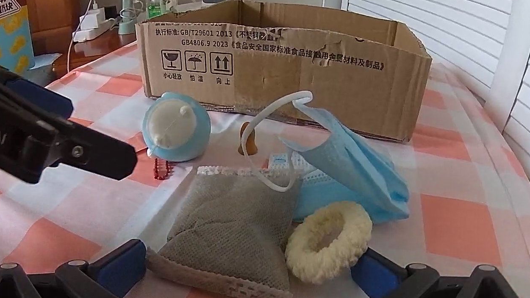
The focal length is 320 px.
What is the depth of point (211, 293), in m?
0.137
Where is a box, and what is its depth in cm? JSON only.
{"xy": [230, 55], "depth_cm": 24.5}
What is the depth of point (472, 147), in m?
0.243
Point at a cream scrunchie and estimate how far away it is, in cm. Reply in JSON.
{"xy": [313, 265], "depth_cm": 13.2}
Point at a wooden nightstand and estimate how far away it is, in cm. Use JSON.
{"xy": [87, 51], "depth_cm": 66.3}
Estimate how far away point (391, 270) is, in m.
0.098
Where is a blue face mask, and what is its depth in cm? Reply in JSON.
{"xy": [350, 171], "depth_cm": 14.5}
